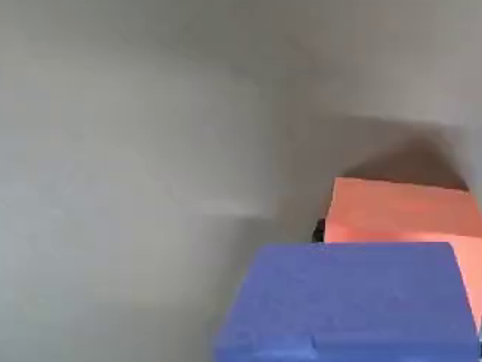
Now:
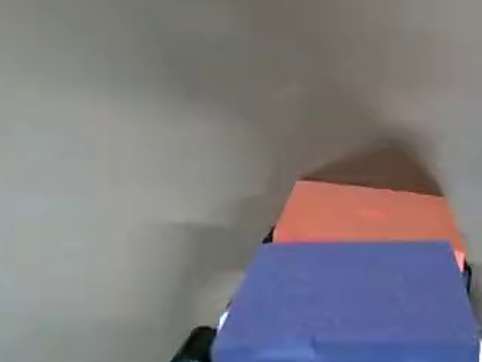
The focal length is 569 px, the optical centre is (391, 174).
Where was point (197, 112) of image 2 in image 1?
[243, 117]
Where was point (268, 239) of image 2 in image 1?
[319, 231]
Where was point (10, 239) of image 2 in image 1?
[77, 239]
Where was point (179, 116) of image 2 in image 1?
[227, 122]
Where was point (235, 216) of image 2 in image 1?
[279, 211]
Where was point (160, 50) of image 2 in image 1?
[209, 63]
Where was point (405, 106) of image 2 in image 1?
[432, 105]
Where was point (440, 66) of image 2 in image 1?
[463, 68]
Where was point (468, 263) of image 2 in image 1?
out of view
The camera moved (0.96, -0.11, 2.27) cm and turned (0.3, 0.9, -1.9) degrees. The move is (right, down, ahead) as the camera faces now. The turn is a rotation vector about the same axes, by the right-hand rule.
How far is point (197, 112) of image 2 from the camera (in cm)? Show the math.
Match in image 1: (243, 117)
Lens distortion: small
With the camera's turn undone = (243, 117) rotated by (-0.3, -0.9, 1.9) degrees = (235, 115)
Parallax in x = 235 - 197 = 38 px
Pixels from centre = 235 - 391 = -156 px
Depth = (focal length * move right - pixels from centre * move ahead) / parallax = (569 * 0.96 - (-156) * 2.27) / 38 = (546.24 - (-354.12)) / 38 = 900.36 / 38 = 23.7 cm
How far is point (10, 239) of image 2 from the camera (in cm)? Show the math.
Match in image 1: (77, 239)
Lens distortion: small
With the camera's turn undone = (77, 239) rotated by (-0.3, -0.9, 1.9) degrees = (63, 232)
Parallax in x = 63 - 10 = 53 px
Pixels from centre = 63 - 391 = -328 px
Depth = (focal length * move right - pixels from centre * move ahead) / parallax = (569 * 0.96 - (-328) * 2.27) / 53 = (546.24 - (-744.56)) / 53 = 1290.8 / 53 = 24.4 cm
